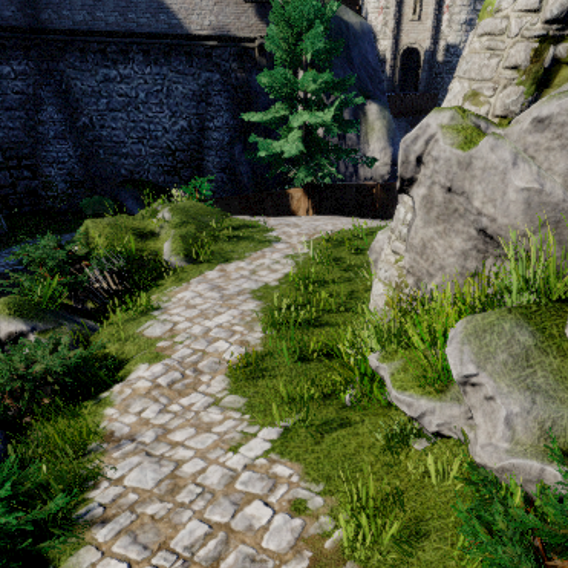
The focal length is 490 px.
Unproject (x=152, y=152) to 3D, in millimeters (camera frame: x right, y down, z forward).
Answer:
(-6739, -6558, 27613)

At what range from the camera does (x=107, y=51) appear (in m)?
26.1

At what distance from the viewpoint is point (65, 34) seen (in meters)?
25.7

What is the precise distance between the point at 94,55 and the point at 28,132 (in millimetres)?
4934

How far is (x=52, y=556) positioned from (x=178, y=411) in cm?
247

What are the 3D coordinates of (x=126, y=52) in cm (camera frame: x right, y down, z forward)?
(-732, -1061, 2595)

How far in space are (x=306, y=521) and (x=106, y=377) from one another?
13.6 ft

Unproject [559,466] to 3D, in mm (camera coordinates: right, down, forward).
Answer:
(2046, 1350, 3323)

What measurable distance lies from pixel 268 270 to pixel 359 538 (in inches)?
328

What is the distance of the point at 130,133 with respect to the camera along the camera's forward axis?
2736 cm

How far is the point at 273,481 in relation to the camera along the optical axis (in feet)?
15.8

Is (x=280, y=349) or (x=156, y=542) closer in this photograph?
(x=156, y=542)

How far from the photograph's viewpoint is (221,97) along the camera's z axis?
2599 centimetres

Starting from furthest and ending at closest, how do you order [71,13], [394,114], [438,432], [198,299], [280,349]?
[394,114] → [71,13] → [198,299] → [280,349] → [438,432]

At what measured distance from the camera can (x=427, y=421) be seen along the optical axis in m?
4.72

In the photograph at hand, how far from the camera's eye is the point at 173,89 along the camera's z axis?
2647 centimetres

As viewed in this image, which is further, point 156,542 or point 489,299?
point 489,299

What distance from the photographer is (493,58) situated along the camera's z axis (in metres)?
6.93

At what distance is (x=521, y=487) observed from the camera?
364cm

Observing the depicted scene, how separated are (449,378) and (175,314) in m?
5.70

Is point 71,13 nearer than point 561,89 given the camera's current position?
No

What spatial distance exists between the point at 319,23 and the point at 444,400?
59.5ft

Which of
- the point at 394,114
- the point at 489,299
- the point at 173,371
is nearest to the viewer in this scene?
the point at 489,299
